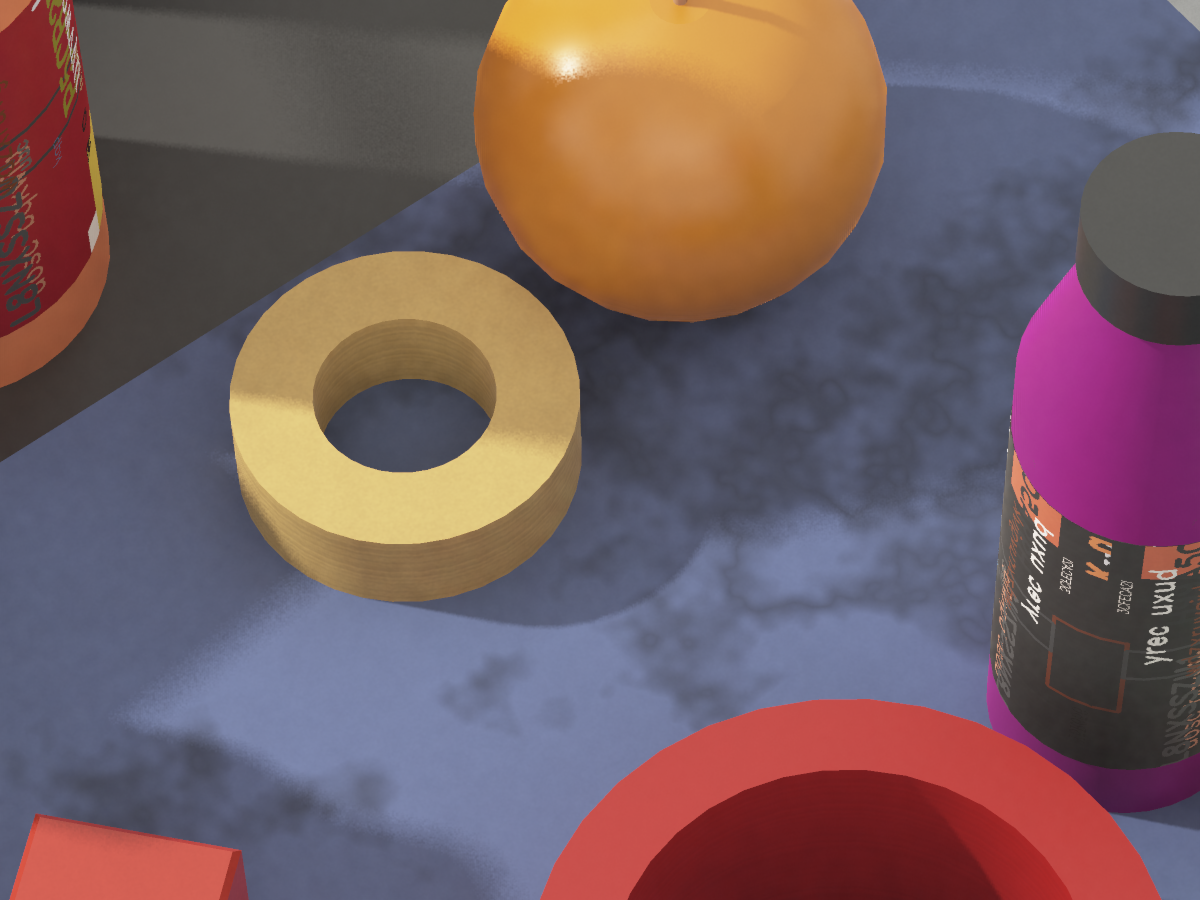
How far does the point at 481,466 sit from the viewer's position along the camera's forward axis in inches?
36.69

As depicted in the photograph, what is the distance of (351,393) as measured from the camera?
0.96 m

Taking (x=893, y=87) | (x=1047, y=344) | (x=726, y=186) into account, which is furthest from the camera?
(x=893, y=87)

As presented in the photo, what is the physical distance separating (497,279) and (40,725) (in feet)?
0.37

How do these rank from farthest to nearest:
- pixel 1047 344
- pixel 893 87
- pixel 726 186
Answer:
1. pixel 893 87
2. pixel 726 186
3. pixel 1047 344

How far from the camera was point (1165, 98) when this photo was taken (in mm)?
996

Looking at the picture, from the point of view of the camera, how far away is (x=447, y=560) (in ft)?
3.05

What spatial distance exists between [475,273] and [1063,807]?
6.28 inches

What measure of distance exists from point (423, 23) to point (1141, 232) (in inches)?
9.35

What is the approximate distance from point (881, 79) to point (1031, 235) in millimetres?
51

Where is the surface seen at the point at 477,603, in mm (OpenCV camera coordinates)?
(-21, 27, 939)

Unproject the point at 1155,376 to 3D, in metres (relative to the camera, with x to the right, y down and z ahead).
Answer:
(0.084, -0.011, 0.817)

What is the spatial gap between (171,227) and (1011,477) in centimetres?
19.4

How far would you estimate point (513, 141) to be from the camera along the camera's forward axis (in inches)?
36.73

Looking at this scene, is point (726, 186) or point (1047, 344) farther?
point (726, 186)

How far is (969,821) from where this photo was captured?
86.8 centimetres

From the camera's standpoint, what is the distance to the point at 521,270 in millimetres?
977

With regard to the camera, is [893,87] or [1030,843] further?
[893,87]

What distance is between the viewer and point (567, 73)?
0.93m

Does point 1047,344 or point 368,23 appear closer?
point 1047,344

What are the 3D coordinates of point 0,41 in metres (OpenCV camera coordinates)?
(-0.099, -0.067, 0.890)

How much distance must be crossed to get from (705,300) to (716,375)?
29 millimetres

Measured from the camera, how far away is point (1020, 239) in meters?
0.98
